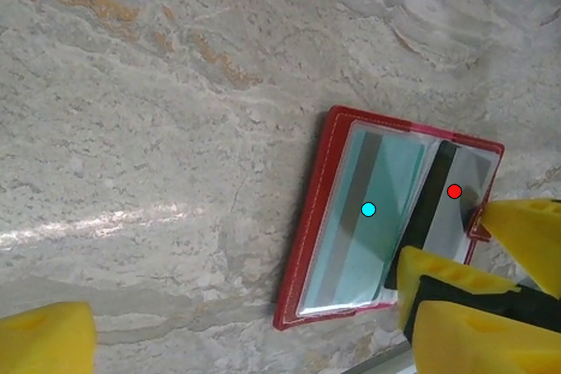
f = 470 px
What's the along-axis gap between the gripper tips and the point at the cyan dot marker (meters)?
Around 0.123 metres.

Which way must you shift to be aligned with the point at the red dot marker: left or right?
Right.

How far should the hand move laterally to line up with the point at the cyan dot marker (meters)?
0.055 metres right.

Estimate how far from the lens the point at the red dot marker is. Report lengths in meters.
Around 0.261 metres.

